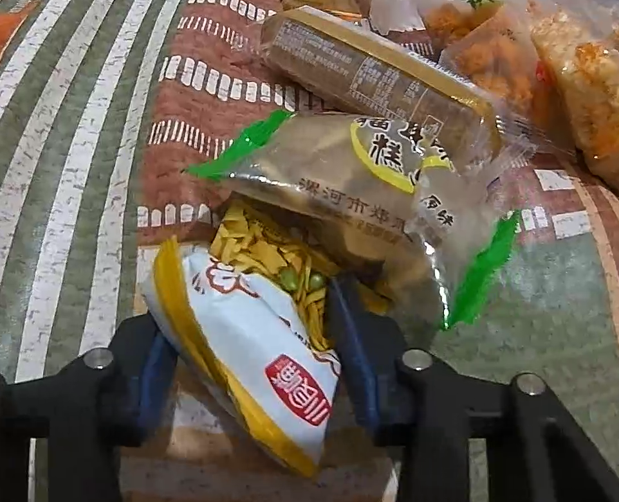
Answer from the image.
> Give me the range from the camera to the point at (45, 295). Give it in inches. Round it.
5 in
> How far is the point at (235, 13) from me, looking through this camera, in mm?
189 mm
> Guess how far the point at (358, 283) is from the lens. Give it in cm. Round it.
11 cm
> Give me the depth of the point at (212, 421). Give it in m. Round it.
0.11 m
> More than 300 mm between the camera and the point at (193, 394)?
nope
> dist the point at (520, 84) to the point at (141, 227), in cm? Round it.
17 cm
